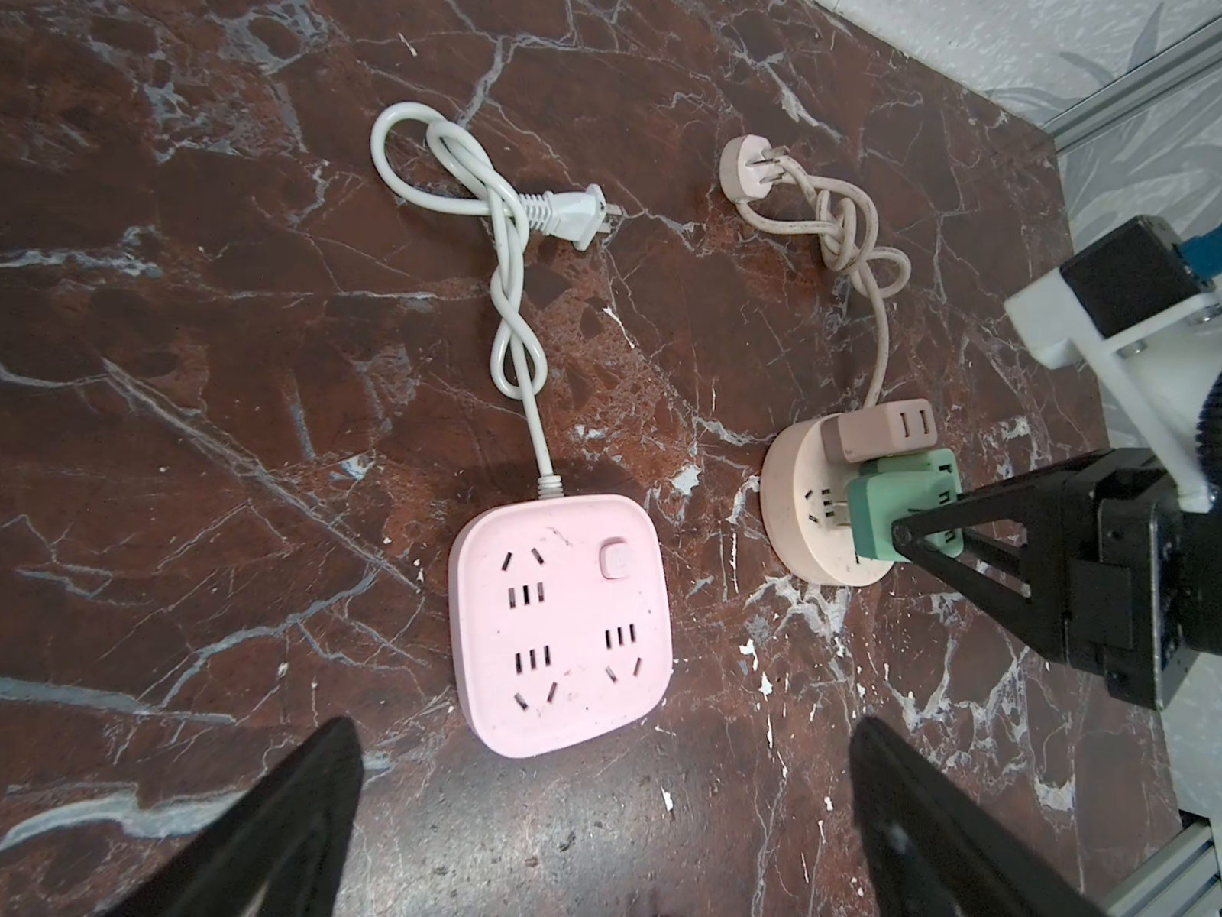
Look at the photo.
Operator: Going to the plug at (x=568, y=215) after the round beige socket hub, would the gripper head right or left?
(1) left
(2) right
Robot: 1
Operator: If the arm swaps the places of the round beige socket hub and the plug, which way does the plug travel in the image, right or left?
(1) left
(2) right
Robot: 2
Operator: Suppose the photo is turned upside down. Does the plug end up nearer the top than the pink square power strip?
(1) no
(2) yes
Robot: 1
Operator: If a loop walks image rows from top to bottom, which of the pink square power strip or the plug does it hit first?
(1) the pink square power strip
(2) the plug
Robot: 2
